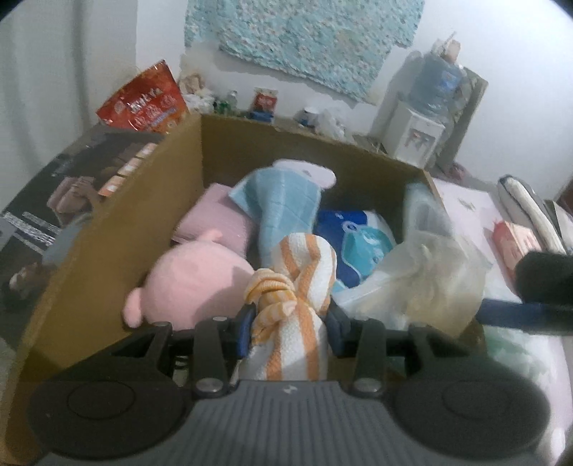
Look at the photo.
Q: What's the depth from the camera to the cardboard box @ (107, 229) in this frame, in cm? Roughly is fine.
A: About 15 centimeters.
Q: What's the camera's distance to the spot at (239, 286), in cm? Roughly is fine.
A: About 19 centimeters.
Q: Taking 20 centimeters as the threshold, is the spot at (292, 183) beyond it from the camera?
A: Yep.
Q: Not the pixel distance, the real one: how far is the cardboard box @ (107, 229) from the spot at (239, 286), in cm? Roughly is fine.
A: About 11 centimeters.
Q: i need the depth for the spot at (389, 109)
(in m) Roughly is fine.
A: About 1.53 meters.
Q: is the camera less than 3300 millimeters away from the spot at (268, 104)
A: Yep.
